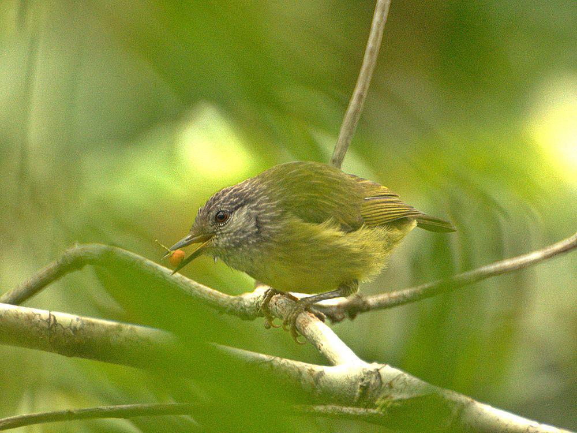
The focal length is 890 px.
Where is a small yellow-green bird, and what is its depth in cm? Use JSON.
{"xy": [306, 231], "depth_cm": 34.6}
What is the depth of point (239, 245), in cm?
34.3
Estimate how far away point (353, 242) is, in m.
0.356
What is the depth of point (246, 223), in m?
0.349
